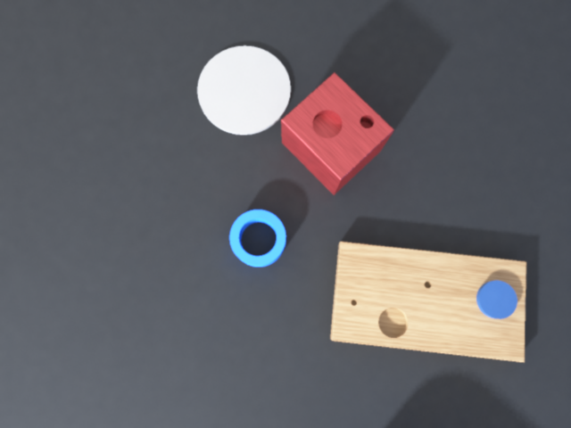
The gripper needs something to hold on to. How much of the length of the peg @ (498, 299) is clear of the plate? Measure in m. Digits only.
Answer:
0.006
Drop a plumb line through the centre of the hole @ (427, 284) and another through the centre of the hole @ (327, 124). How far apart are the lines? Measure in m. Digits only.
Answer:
0.152
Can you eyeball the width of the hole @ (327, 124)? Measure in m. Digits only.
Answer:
0.024
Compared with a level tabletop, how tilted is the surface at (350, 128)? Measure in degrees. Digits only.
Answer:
0
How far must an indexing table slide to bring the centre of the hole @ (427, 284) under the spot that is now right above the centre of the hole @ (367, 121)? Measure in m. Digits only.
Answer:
0.138
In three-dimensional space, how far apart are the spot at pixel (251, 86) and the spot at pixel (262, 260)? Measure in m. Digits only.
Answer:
0.163
